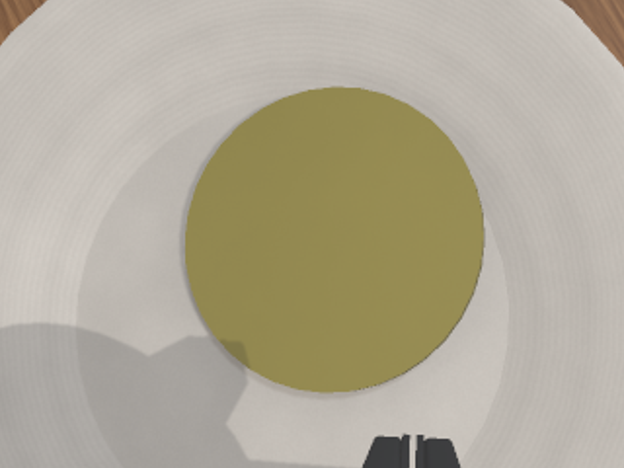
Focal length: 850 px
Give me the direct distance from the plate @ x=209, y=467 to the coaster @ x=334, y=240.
74 millimeters.
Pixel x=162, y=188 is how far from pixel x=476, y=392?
111 millimeters.
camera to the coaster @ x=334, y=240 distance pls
237 millimeters.
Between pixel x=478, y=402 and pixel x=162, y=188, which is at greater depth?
Pixel x=162, y=188.
